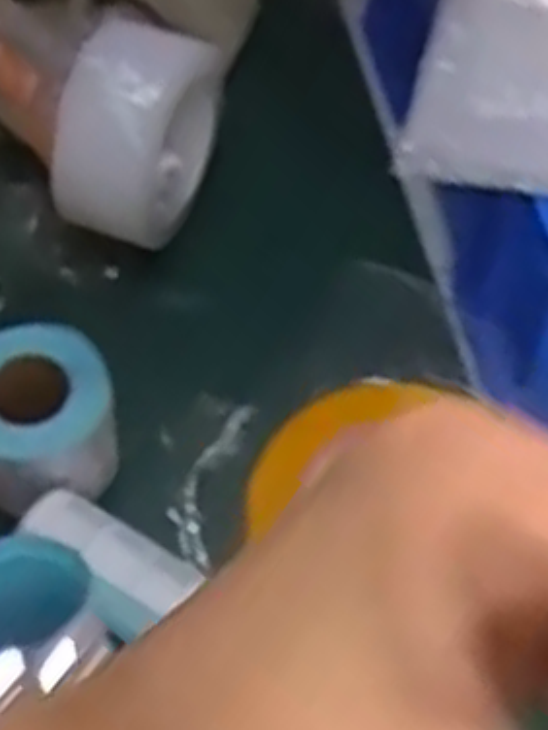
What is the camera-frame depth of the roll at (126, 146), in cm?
71.7
